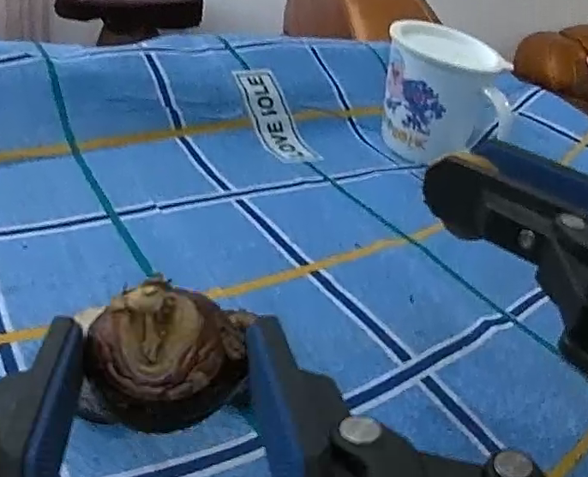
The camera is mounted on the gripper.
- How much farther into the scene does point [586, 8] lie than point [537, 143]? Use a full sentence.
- Along the optical axis, point [586, 8] is offset behind point [537, 143] by 200.0 centimetres.
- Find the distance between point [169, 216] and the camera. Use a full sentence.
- The distance from the camera to point [169, 216] comes out to 29.0 centimetres.
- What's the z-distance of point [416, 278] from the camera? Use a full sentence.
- Relative to the camera, point [416, 278] sits at a depth of 27.9 centimetres.
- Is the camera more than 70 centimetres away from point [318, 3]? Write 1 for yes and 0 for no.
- 1
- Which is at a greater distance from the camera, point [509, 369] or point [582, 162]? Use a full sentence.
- Between point [509, 369] and point [582, 162], the one lying at greater depth is point [582, 162].
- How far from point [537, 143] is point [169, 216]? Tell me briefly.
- Point [169, 216] and point [537, 143] sit about 33.0 centimetres from each other.
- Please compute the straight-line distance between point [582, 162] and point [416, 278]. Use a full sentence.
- In the real scene, point [582, 162] and point [416, 278] are separated by 23.3 centimetres, point to point.
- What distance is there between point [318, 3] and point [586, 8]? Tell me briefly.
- The straight-line distance between point [318, 3] and point [586, 8] is 192.8 centimetres.
